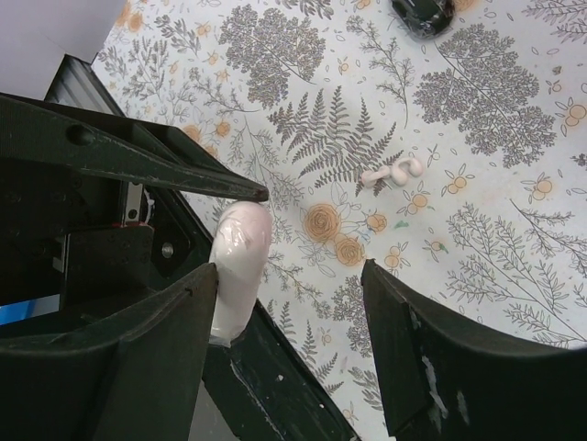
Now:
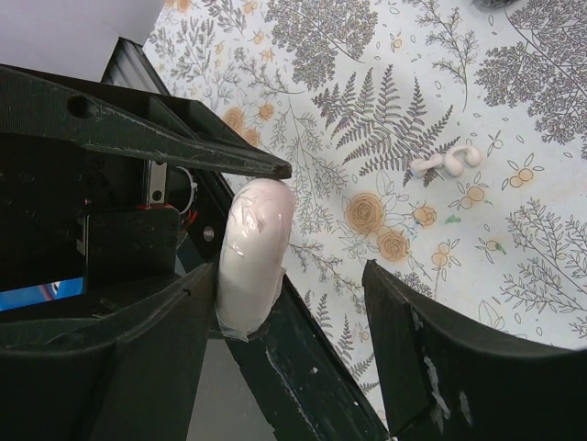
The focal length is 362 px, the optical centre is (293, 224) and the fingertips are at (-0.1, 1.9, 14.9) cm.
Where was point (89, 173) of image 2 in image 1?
[70, 193]
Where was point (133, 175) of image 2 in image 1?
[108, 194]
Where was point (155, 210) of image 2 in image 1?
[131, 228]
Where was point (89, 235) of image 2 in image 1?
[69, 253]
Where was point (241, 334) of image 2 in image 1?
[225, 341]
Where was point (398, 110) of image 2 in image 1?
[348, 127]
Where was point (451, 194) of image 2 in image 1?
[399, 201]
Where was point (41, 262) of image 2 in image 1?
[17, 280]
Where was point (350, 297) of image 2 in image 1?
[312, 303]
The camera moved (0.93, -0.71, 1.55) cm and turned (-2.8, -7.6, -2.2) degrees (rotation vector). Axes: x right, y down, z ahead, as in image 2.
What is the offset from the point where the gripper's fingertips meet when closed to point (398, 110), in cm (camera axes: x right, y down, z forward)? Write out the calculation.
In image 1: (348, 127)
Lens distortion: small
Corrected for the turn = (348, 127) rotated by (2.8, 7.6, 2.2) degrees = (404, 108)
Disparity in x = 404 − 398 = 6 px, too small to triangulate
Depth ≈ 32.9 cm
Right of the camera = (x − centre x) × depth ÷ focal length = (398 − 293) × 32.9 ÷ 362 = 9.5 cm
Down from the camera = (y − centre y) × depth ÷ focal length = (110 − 224) × 32.9 ÷ 362 = -10.4 cm
Offset = (right, down, depth) − fingertips = (9.5, -10.4, 32.9) − (-0.1, 1.9, 14.9) = (9.6, -12.3, 18.0) cm
Between the fingers? no
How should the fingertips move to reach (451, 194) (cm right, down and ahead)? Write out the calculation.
In image 1: (399, 201)
Lens distortion: small
Corrected for the turn = (399, 201) rotated by (2.8, 7.6, 2.2) degrees = (455, 187)
Disparity in y = 187 − 194 = -7 px, too small to triangulate
Depth ≈ 30.1 cm
Right of the camera = (x − centre x) × depth ÷ focal length = (451 − 293) × 30.1 ÷ 362 = 13.1 cm
Down from the camera = (y − centre y) × depth ÷ focal length = (194 − 224) × 30.1 ÷ 362 = -2.5 cm
Offset = (right, down, depth) − fingertips = (13.1, -2.5, 30.1) − (-0.1, 1.9, 14.9) = (13.2, -4.4, 15.2) cm
Between the fingers? no
